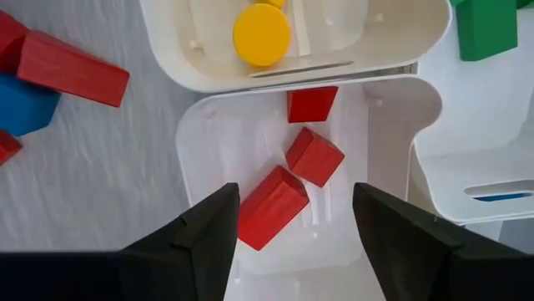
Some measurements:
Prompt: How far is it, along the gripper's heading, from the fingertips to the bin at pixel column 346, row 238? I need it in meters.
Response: Looks like 0.114m.

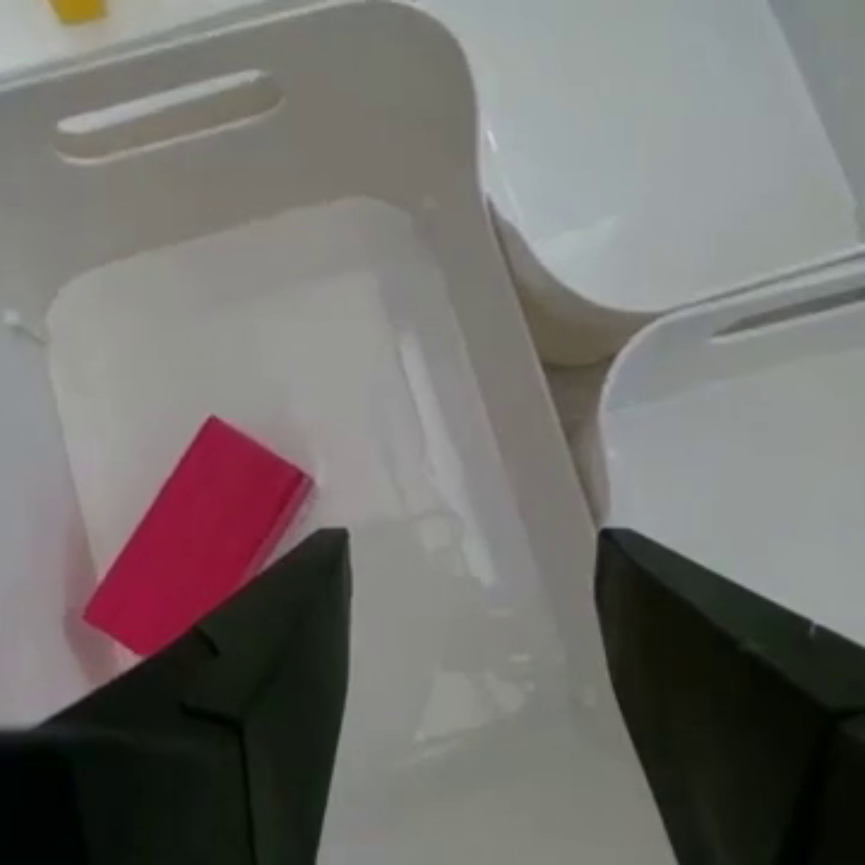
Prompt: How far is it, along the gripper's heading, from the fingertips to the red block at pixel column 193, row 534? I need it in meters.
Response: Looks like 0.082m.

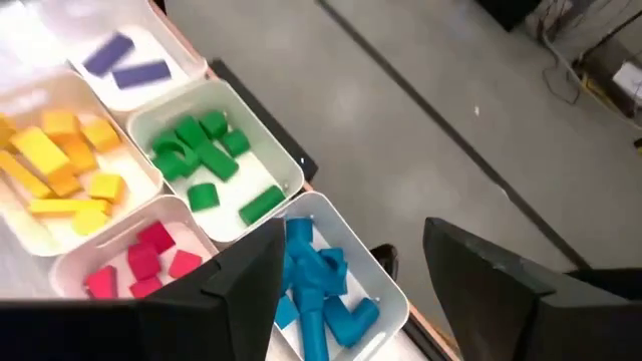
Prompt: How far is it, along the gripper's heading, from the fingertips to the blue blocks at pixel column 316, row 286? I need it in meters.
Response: Looks like 0.245m.

